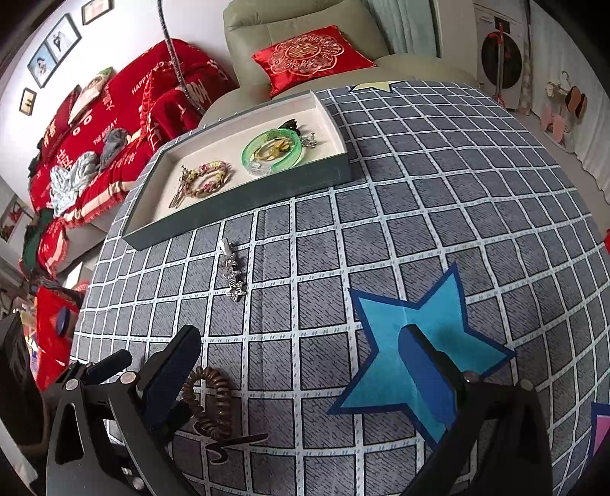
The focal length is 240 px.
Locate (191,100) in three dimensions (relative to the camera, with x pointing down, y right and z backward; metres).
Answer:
(-0.639, -0.427, -0.705)

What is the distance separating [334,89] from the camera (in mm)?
360

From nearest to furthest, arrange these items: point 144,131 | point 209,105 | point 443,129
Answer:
point 443,129
point 144,131
point 209,105

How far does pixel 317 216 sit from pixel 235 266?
0.284ft

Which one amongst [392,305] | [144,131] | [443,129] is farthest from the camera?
[144,131]

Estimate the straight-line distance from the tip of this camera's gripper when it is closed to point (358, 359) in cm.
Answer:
4.8

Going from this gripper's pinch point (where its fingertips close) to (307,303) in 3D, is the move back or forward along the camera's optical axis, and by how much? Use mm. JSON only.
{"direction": "forward", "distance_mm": 41}

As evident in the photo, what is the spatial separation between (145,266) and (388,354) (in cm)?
28.1

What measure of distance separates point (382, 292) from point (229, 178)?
226mm

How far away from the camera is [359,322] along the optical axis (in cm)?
15.3

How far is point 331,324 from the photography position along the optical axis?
0.158m

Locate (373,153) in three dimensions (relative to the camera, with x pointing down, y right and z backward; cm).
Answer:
(-11.9, 8.3, -23.4)

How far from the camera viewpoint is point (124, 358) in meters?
0.166

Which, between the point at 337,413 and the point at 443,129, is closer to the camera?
the point at 337,413

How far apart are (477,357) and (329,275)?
0.420 feet

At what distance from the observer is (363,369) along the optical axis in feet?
0.446

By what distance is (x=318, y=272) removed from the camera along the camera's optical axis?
0.181 metres

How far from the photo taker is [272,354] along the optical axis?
158 mm

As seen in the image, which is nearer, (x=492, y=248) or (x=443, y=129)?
(x=492, y=248)

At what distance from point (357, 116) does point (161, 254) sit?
323mm

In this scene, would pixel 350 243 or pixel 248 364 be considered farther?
pixel 350 243

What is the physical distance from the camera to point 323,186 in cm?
22.1

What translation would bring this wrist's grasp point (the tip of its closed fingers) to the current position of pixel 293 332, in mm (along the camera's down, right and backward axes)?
(15, -5, -33)

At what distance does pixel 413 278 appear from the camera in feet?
0.511

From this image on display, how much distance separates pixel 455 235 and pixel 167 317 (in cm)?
27.1

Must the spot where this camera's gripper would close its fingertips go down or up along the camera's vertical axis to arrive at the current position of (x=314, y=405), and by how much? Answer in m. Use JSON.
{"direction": "down", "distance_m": 0.058}

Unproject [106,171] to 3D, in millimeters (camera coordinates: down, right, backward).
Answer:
(-491, -1064, -902)
